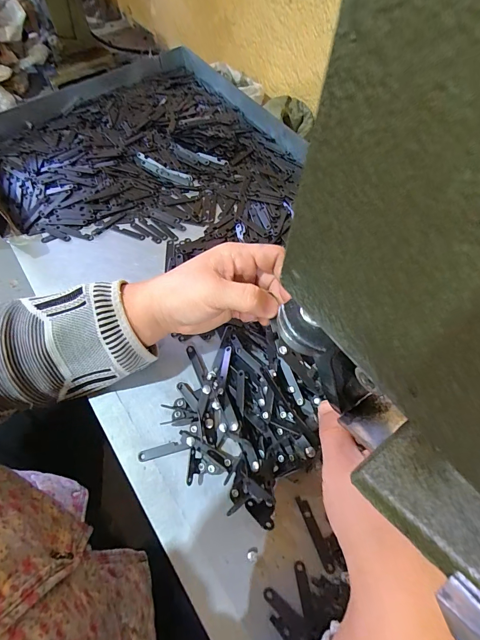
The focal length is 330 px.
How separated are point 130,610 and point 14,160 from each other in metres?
0.579

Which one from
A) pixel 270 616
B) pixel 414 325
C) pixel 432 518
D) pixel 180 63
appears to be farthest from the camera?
pixel 180 63

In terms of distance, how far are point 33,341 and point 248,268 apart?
19.0 centimetres

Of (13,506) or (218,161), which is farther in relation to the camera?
(218,161)

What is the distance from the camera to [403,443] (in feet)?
0.480

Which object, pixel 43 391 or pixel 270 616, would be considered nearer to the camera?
pixel 270 616

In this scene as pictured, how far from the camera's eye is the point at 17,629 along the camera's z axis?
202 millimetres

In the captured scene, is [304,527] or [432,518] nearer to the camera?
[432,518]

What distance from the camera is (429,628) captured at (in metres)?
0.160

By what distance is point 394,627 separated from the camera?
0.163 meters

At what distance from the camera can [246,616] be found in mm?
255

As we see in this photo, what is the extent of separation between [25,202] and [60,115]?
0.597 feet

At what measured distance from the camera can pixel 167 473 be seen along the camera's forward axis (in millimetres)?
293

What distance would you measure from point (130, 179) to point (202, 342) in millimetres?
268

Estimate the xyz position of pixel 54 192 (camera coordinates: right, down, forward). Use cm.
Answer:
(-25.4, -17.6, 43.4)

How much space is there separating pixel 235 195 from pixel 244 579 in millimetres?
407

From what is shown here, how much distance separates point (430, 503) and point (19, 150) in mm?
616

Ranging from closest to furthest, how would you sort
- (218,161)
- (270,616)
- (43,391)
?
(270,616)
(43,391)
(218,161)

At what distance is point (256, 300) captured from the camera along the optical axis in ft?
0.779

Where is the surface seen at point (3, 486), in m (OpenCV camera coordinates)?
(-0.189, 0.132, 0.265)

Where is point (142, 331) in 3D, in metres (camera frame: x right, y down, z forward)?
(-0.082, 0.009, 0.276)

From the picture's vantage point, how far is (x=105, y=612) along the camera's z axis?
0.892 ft

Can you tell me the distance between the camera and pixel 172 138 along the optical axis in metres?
0.477
